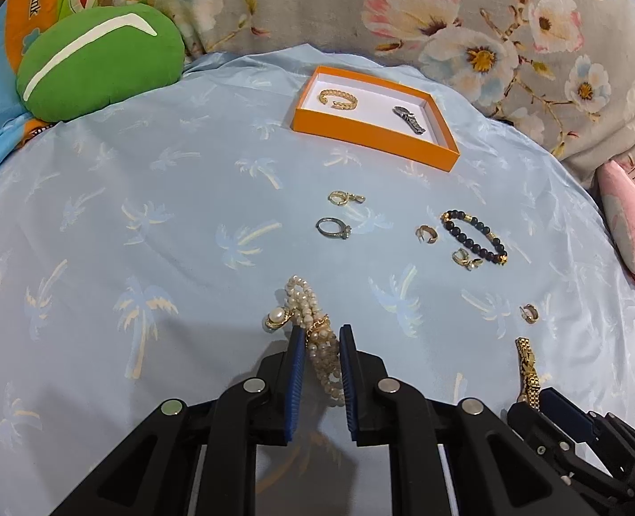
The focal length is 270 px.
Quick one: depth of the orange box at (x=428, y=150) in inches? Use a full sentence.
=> Along the camera's viewing axis, the orange box at (x=428, y=150) is 11.6 in out.
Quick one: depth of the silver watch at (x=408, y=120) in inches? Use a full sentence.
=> Along the camera's viewing axis, the silver watch at (x=408, y=120) is 14.5 in out.
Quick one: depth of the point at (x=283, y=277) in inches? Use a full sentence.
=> Along the camera's viewing axis, the point at (x=283, y=277) is 6.4 in out.
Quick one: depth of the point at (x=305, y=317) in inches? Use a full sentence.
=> Along the camera's viewing axis, the point at (x=305, y=317) is 5.4 in out.
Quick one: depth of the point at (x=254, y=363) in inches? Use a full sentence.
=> Along the camera's viewing axis, the point at (x=254, y=363) is 4.9 in out.
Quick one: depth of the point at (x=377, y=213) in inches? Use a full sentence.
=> Along the camera's viewing axis, the point at (x=377, y=213) is 8.7 in out.
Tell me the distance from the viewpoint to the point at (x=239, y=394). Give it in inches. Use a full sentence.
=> In camera coordinates, the point at (x=239, y=394) has a depth of 2.9 in.
